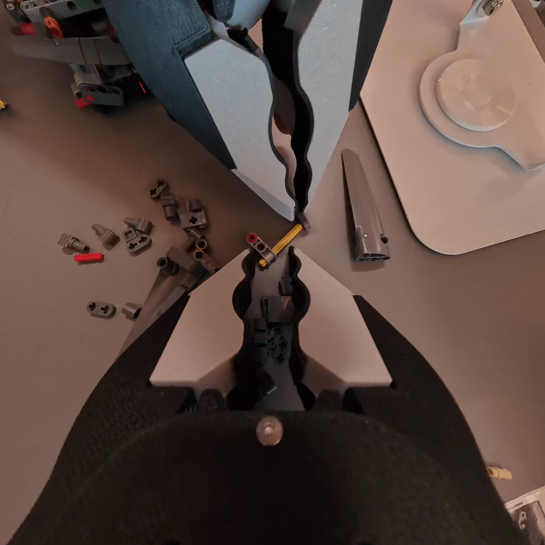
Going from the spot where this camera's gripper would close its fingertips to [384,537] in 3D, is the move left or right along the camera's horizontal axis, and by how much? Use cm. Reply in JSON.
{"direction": "right", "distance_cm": 1.7}

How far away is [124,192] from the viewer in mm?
157

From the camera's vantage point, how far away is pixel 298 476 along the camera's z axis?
0.043 meters

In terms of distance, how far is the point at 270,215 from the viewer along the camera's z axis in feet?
0.530

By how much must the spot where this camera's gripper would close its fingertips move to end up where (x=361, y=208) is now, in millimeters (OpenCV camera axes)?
(61, -29, 5)

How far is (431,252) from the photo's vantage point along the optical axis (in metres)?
0.165

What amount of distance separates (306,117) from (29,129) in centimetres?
19.5

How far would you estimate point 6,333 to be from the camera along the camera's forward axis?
0.137 metres

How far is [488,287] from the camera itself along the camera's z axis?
0.163m

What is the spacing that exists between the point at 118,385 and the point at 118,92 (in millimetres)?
186

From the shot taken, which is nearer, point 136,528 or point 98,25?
point 136,528

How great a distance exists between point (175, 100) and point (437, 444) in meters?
0.122

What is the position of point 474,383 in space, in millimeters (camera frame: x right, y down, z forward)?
(134, 74, 151)

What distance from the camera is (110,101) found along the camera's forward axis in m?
0.151

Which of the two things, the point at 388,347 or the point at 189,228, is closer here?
the point at 388,347

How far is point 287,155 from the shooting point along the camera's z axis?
17.1cm

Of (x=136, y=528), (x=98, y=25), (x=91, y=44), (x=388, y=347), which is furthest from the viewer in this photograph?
(x=98, y=25)

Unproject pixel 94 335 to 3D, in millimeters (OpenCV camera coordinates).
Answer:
(-110, 39, 140)

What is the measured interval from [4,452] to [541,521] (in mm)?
318

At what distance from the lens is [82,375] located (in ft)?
0.448

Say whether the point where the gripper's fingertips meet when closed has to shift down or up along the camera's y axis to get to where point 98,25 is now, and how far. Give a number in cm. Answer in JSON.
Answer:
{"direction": "up", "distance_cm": 16.2}

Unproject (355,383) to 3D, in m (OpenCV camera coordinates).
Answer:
(0.023, 0.030, 0.063)

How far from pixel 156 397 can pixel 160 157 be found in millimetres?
162

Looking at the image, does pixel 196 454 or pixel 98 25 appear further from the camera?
pixel 98 25

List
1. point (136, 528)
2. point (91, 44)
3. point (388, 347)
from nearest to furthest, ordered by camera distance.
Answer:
point (136, 528), point (388, 347), point (91, 44)

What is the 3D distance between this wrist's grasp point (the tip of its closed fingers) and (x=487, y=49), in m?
0.248

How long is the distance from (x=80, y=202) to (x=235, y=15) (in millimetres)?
142
